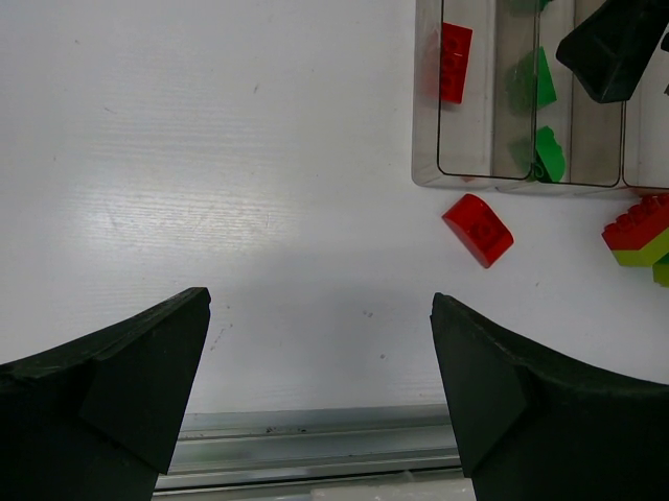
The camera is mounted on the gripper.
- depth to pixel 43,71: 313 mm
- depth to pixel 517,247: 378 mm
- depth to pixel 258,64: 338 mm
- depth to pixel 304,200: 346 mm
